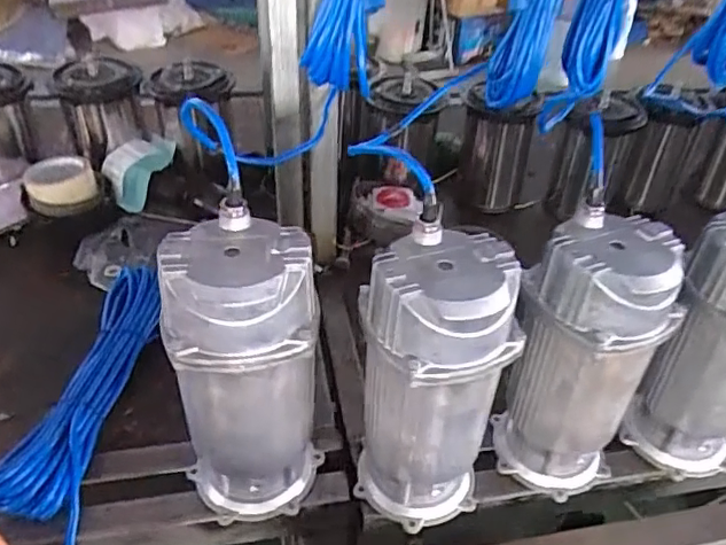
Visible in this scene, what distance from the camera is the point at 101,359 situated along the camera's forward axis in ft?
2.547

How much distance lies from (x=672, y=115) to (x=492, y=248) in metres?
0.713

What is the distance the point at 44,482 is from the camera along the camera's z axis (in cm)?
64.7

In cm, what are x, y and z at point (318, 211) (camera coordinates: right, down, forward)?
(-7.1, -9.7, 102.5)

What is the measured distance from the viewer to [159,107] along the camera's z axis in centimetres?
107.5

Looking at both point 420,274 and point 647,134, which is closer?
point 420,274

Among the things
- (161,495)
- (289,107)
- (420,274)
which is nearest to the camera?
(420,274)

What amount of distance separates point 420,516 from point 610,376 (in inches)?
9.79

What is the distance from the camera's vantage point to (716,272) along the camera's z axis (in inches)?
23.20

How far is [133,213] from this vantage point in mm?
1064

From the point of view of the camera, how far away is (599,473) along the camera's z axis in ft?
2.371

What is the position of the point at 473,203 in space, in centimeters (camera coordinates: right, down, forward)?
(20.5, -12.8, 118.2)

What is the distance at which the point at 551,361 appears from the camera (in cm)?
61.8

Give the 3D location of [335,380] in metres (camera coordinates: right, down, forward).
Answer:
(-0.036, 0.145, 0.862)

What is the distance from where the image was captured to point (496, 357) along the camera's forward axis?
538mm

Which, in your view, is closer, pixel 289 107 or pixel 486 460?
pixel 486 460

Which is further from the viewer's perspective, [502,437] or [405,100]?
[405,100]

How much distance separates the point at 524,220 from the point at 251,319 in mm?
812

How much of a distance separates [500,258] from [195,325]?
257 mm

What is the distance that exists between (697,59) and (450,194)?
18.03 inches

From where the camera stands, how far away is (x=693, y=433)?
2.296 feet

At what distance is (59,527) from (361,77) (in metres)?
0.713

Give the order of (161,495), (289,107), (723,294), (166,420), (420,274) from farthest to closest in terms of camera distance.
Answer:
1. (289,107)
2. (166,420)
3. (161,495)
4. (723,294)
5. (420,274)
